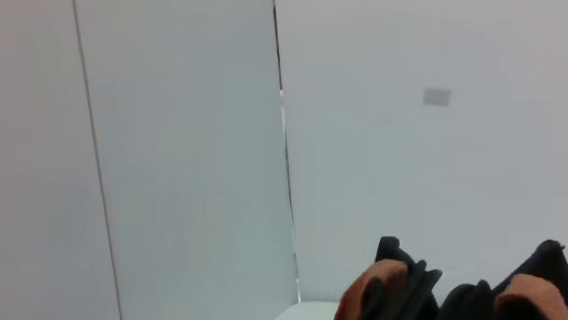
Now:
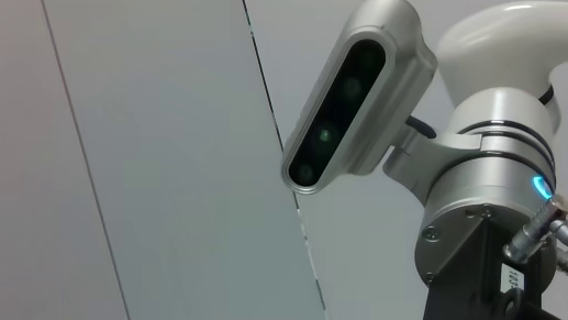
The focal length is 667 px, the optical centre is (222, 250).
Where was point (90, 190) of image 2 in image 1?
[70, 4]
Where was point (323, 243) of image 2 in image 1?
[299, 116]
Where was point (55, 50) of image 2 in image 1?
out of view
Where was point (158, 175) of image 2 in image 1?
[144, 4]
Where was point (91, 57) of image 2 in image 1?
out of view
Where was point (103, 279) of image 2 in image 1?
[74, 104]
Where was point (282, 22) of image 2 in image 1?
out of view
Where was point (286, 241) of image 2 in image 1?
[263, 107]
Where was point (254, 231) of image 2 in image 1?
[233, 89]
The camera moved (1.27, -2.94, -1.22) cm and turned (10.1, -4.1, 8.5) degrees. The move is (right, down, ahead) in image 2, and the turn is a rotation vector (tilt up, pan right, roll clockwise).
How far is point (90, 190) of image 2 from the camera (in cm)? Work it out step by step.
Match in image 1: (70, 4)
Lens distortion: small
Without the rotation = (70, 4) rotated by (-10.1, 4.1, -8.5) degrees = (101, 153)
Shift in y = 153 − 190 = -37 px
Pixels from centre = 153 − 250 = -97 px
Depth = (focal length × move down − pixels from centre × move ahead) ÷ shift = (667 × (-2.94) − (-97) × (-1.22)) ÷ (-37) = (-1960.98 − 118.34) ÷ (-37) = -2079.32 ÷ (-37) = 56.2 cm
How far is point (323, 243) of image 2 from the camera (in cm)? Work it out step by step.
Match in image 1: (299, 116)
Lens distortion: small
Without the rotation = (299, 116) rotated by (-10.1, 4.1, -8.5) degrees = (334, 221)
Shift in y = 221 − 243 = -22 px
Pixels from centre = 221 − 250 = -29 px
Depth = (focal length × move down − pixels from centre × move ahead) ÷ shift = (667 × (-2.94) − (-29) × (-1.22)) ÷ (-22) = (-1960.98 − 35.38) ÷ (-22) = -1996.36 ÷ (-22) = 90.7 cm
